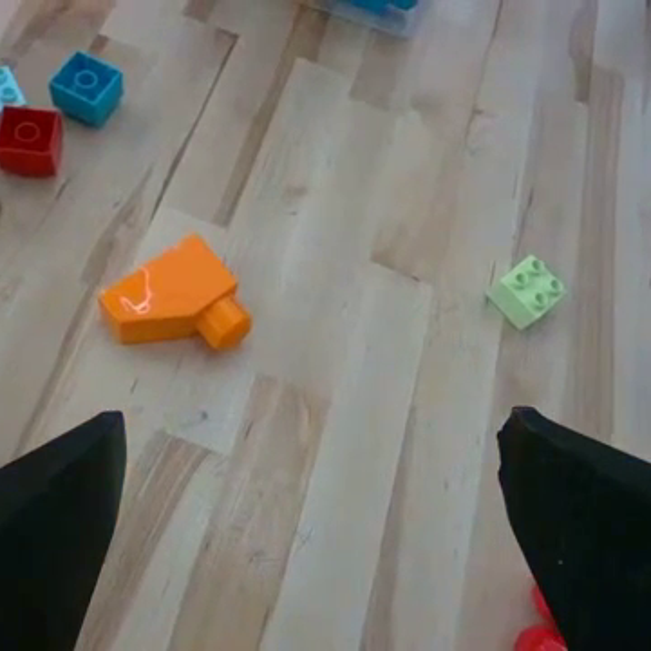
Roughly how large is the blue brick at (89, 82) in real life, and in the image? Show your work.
Actual size ~ 4.0 cm
Endpoints: (72, 116), (101, 59)
Apparent size = sqrt((101 - 72)**2 + (116 - 59)**2) = 64 px
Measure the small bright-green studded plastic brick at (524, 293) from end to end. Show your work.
Actual size ~ 3.8 cm
Endpoints: (504, 314), (549, 269)
Apparent size = sqrt((549 - 504)**2 + (314 - 269)**2) = 64 px
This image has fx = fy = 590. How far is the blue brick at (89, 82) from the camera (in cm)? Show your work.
Depth = focal length * actual size / apparent size = 590 * 4.0 / 64 = 36.9 cm
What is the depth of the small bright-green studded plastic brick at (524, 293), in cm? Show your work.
Depth = focal length * actual size / apparent size = 590 * 3.8 / 64 = 35.0 cm
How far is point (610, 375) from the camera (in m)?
0.357
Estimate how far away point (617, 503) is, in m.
0.073
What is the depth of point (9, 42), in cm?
37.9
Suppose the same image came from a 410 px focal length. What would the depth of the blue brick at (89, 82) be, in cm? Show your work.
Depth = focal length * actual size / apparent size = 410 * 4.0 / 64 = 25.6 cm
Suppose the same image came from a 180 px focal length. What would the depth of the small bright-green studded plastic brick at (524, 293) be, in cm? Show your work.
Depth = focal length * actual size / apparent size = 180 * 3.8 / 64 = 10.7 cm
